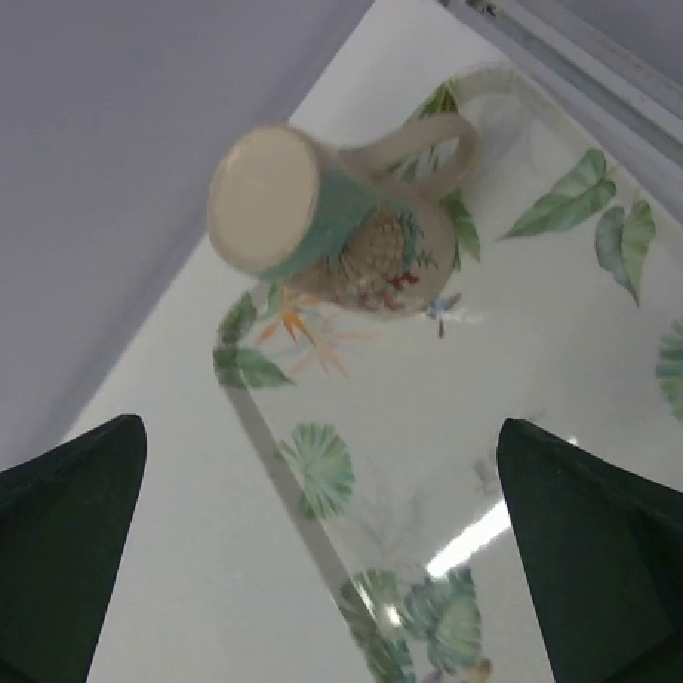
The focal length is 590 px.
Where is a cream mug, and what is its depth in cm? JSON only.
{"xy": [308, 215], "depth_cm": 26.7}
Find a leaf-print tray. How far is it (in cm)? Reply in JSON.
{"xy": [588, 322], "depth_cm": 32.7}
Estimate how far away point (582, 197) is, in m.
0.334
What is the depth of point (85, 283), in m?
0.486
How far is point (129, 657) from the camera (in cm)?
53.8
